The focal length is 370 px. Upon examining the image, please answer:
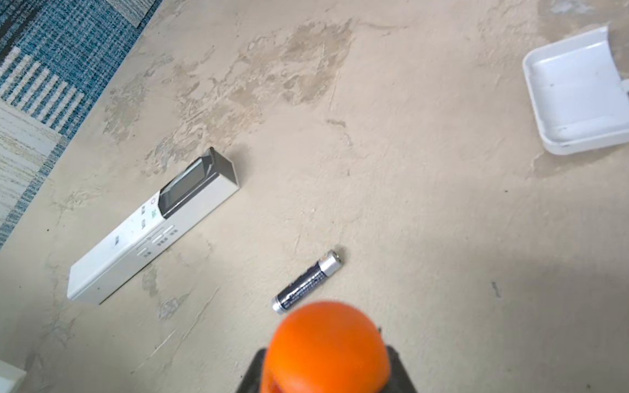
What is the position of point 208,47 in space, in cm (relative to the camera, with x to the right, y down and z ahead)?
(-11.9, -15.8, 40.6)

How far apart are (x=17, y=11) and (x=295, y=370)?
26.26 inches

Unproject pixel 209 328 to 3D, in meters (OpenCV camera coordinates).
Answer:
(-0.063, 0.073, 0.232)

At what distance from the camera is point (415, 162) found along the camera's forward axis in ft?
0.658

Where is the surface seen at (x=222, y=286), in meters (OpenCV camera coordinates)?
(-0.058, 0.052, 0.241)

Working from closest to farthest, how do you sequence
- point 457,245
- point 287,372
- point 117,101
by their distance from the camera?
1. point 287,372
2. point 457,245
3. point 117,101

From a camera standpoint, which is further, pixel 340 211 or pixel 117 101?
pixel 117 101

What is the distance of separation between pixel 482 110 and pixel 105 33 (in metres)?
0.631

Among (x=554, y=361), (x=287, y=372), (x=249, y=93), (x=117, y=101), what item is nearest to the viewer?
(x=287, y=372)

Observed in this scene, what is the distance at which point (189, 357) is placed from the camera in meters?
0.232

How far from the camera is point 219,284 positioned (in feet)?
0.794

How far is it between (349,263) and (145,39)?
49.7cm

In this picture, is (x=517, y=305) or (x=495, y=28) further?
(x=495, y=28)

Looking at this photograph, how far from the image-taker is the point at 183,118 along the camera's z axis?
1.195 feet

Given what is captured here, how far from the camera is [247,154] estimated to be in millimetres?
285

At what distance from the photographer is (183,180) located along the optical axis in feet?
0.885

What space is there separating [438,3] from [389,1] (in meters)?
0.043

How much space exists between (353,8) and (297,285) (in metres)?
0.213

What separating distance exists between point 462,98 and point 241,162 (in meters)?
0.164

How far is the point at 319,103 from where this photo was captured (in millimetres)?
264

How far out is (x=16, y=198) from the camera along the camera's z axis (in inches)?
21.63

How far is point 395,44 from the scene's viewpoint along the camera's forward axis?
0.810 feet

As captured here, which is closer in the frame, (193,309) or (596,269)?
(596,269)
